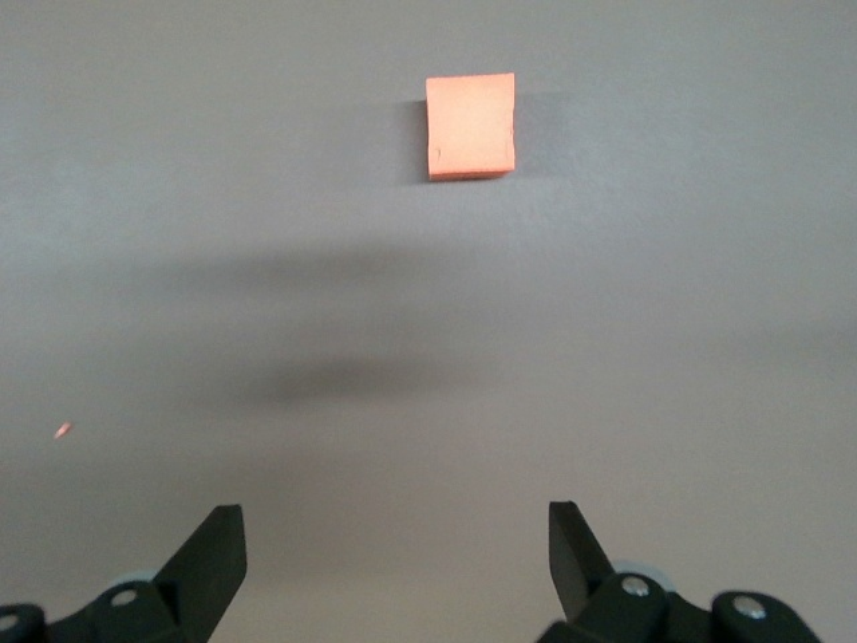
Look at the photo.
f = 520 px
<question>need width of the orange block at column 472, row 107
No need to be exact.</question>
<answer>6cm, roughly.</answer>
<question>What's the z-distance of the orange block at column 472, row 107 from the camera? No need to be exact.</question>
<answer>37cm, roughly.</answer>
